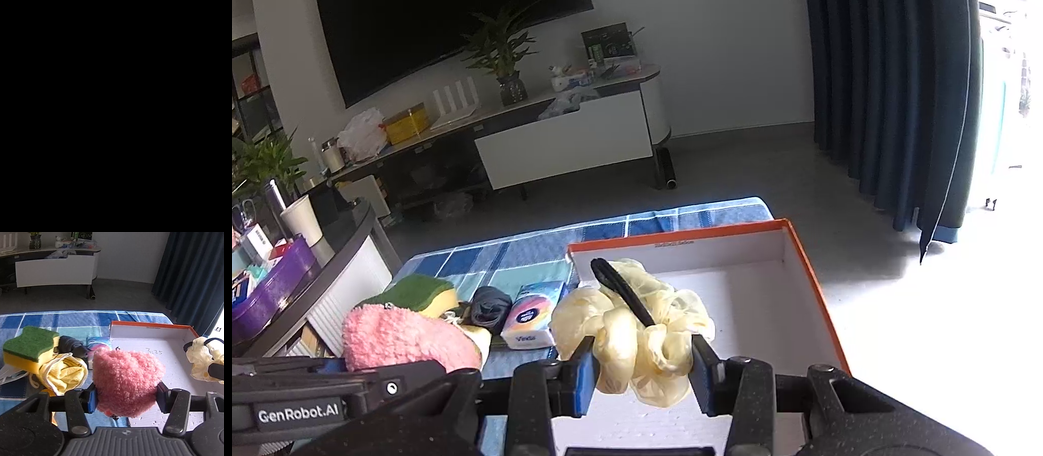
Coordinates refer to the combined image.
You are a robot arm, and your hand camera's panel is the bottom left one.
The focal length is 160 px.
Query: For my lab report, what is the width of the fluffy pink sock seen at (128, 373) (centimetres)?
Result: Roughly 4.9 cm.
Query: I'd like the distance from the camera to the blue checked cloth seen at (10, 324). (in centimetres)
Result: Maybe 35.0 cm.
